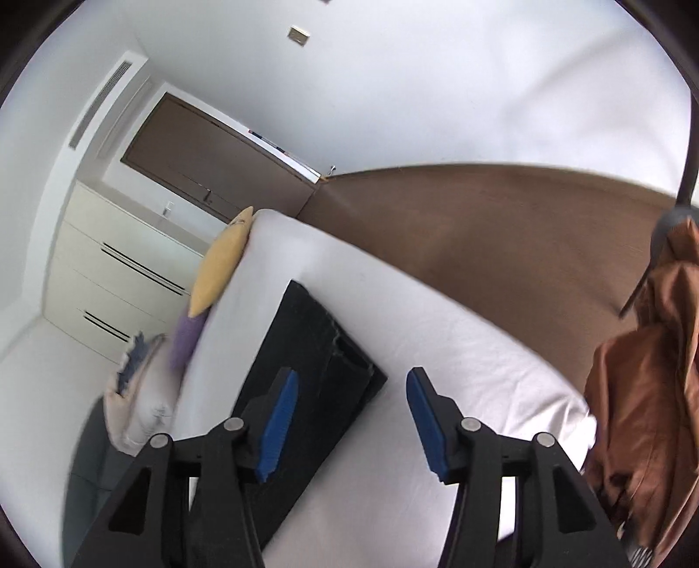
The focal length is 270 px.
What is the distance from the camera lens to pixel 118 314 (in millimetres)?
2047

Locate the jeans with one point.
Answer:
(305,372)

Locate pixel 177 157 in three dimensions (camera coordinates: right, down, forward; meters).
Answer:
(-1.912, -1.588, 2.266)

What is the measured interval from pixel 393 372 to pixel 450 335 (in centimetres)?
5.1

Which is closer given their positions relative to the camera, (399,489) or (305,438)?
(399,489)

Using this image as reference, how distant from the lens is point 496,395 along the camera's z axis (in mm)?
130

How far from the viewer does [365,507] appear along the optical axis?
0.148 m

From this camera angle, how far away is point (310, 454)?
200mm

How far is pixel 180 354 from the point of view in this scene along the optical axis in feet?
3.686

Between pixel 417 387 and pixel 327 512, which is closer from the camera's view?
pixel 417 387

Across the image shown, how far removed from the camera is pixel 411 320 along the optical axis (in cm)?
20.0

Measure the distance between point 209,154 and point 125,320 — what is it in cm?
204.7

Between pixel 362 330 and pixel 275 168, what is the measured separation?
10.283 feet

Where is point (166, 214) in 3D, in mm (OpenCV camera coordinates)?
(-2045, -960, 2427)

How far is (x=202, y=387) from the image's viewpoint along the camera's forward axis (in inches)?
27.08

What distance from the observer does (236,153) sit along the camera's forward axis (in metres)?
2.555

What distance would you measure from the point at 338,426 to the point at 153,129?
11.363ft

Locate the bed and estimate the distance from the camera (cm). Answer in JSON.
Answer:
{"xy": [437, 349], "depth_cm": 17.1}

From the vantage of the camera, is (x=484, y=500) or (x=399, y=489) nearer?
(x=484, y=500)
